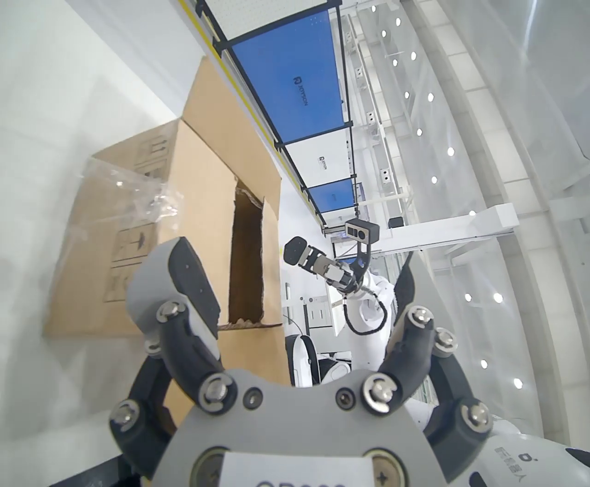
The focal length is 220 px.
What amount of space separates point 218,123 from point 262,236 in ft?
0.642

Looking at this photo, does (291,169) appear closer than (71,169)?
No

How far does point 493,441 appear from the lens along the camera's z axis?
31.8 cm

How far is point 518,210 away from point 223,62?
5201 millimetres

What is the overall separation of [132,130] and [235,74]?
240.9 centimetres

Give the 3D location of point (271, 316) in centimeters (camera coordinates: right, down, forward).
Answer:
(-5.2, 13.1, 39.7)

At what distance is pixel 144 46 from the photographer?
113.7 cm

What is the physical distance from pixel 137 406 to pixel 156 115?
0.514 metres

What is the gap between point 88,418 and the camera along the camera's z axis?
0.236m

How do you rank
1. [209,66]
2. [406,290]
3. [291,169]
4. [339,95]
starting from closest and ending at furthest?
[406,290], [209,66], [339,95], [291,169]

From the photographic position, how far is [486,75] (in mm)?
4070

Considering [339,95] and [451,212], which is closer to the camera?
[339,95]

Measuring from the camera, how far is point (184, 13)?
1.489 metres

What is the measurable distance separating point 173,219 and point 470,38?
6.946 metres

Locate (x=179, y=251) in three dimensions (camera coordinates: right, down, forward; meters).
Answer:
(-0.056, 0.003, 0.101)

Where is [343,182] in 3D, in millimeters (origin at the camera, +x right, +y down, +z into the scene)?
(837, -1181, 4272)

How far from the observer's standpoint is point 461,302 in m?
5.721

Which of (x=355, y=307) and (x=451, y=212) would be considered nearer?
(x=355, y=307)

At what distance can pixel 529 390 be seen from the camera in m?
3.880

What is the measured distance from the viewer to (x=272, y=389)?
60 millimetres

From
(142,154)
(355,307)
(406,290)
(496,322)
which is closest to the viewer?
(406,290)

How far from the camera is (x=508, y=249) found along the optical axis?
4.240 m

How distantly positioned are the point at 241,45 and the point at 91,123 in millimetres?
2341
